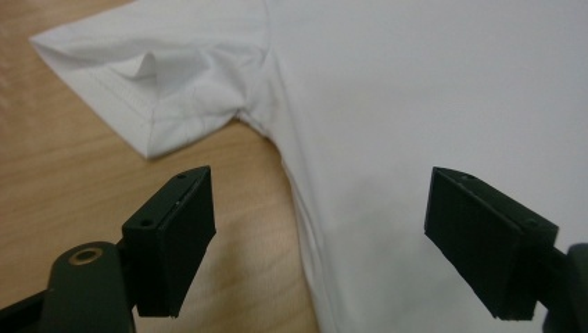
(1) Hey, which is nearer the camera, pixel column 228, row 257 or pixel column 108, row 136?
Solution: Pixel column 228, row 257.
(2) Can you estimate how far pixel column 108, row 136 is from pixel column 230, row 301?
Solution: 9.6 cm.
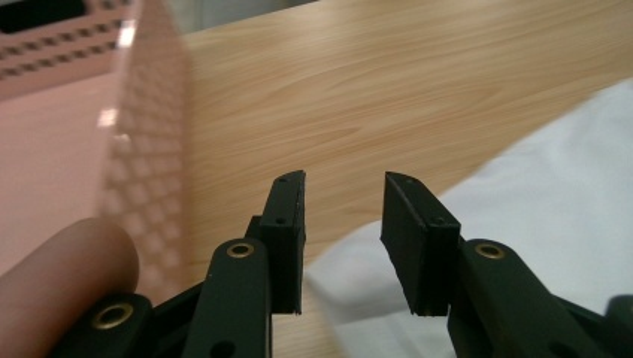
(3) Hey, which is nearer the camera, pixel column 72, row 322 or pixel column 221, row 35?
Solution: Pixel column 72, row 322.
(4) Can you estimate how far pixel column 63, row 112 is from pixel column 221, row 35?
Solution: 15.3 cm.
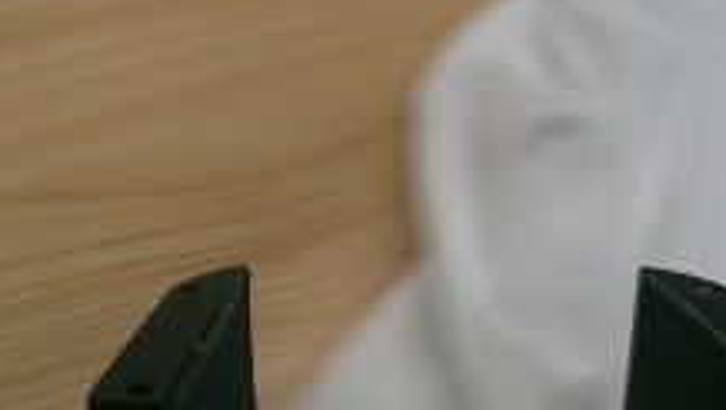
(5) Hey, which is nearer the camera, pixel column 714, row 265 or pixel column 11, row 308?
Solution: Pixel column 11, row 308.
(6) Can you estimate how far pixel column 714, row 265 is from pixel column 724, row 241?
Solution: 0.7 cm.
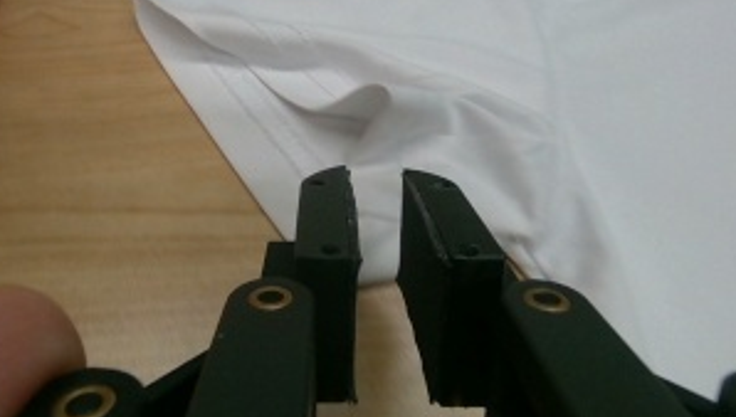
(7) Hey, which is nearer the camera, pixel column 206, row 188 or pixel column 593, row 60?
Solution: Pixel column 206, row 188.
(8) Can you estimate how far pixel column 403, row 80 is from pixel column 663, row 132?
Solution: 8.2 cm.
